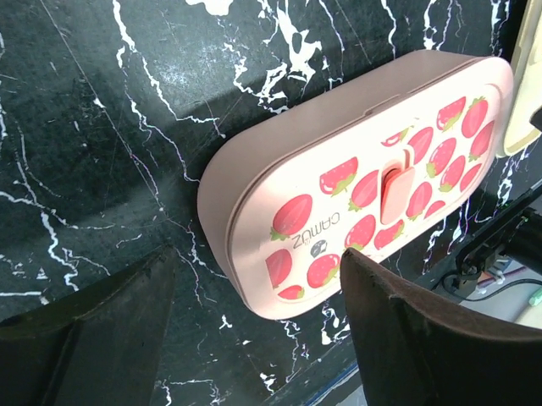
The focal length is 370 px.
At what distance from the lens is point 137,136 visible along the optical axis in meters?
0.158

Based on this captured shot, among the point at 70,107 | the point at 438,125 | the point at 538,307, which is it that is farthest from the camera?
the point at 538,307

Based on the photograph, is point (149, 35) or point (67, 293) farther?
point (67, 293)

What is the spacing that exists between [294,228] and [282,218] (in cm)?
1.1

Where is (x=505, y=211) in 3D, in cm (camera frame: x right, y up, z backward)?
(27.6, -1.0, -43.4)

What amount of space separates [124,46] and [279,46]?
0.071 m

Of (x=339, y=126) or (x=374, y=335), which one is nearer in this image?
(x=374, y=335)

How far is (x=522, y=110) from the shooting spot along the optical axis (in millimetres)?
320

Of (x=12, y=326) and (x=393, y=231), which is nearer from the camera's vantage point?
(x=12, y=326)

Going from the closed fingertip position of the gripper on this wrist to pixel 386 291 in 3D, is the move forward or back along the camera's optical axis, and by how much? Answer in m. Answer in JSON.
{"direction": "back", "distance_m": 0.055}

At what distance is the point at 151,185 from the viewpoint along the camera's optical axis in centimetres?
17.3

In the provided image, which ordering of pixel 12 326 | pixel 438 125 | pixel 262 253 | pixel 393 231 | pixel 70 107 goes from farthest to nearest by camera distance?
pixel 393 231
pixel 438 125
pixel 262 253
pixel 70 107
pixel 12 326

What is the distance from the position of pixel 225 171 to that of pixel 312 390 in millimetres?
305

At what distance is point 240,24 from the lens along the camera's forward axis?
16.0 centimetres

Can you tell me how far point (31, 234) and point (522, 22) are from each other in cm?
34.3

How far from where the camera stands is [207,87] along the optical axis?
16.5cm

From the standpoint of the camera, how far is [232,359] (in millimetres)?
275

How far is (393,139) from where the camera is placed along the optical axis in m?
0.171

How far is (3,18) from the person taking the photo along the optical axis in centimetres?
11.7

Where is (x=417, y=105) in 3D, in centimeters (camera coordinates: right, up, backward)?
(6.7, 4.5, -16.9)

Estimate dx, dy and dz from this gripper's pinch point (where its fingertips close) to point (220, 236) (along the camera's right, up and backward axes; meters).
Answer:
(-0.016, 0.005, -0.008)

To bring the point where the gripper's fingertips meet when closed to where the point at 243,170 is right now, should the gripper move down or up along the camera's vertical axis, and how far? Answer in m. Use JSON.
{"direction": "up", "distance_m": 0.033}

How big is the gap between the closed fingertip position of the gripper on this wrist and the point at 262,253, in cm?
1.4

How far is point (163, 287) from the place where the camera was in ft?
0.419

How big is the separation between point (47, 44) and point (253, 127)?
89mm

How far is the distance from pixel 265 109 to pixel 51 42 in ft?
0.318

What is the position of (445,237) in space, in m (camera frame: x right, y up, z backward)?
(0.177, -0.035, -0.374)
